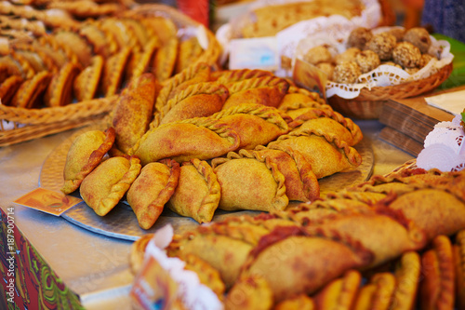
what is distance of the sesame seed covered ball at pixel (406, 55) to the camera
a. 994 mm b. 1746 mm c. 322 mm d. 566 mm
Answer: a.
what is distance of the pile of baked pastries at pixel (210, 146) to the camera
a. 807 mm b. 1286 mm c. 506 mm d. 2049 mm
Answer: a.
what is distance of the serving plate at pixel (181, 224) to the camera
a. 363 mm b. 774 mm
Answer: b.
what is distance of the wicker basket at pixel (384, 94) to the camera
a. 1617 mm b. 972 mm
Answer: b.
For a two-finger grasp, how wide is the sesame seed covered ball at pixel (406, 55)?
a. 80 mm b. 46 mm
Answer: b.
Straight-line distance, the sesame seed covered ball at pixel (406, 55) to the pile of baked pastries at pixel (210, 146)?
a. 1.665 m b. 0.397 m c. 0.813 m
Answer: b.
